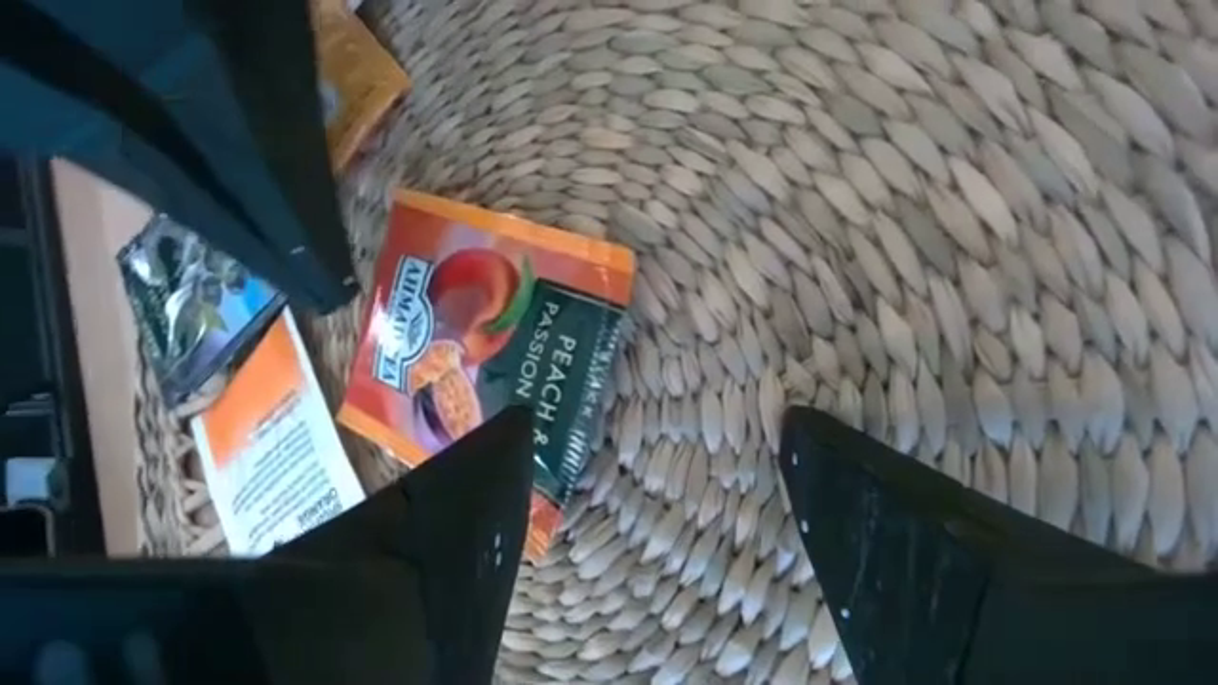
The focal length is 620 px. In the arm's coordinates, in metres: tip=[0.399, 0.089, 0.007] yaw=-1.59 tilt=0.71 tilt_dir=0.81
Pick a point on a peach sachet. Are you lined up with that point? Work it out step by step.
Peach sachet: at (484, 362)
Spot straight below the gripper: (684, 441)
Offset right in the image ≈ -0.044 m
Offset up in the image ≈ 0.016 m
Image right, in the arm's axes = (cos(yaw), sin(yaw)) = (cos(-1.59), sin(-1.59)) = (-0.019, -1.000)
Image up, in the arm's axes = (-sin(yaw), cos(yaw)) = (1.000, -0.019)
Move = offset right · image right + offset up · image up = -0.044 · (-0.019, -1.000) + 0.016 · (1.000, -0.019) = (0.017, 0.044) m
Goal = tip + move = (0.399, 0.089) + (0.017, 0.044) = (0.416, 0.133) m
Distance to move = √(0.017² + 0.044²) = 0.047 m
Lined up (within 0.02 m)? 0.047 ≥ 0.02, so no
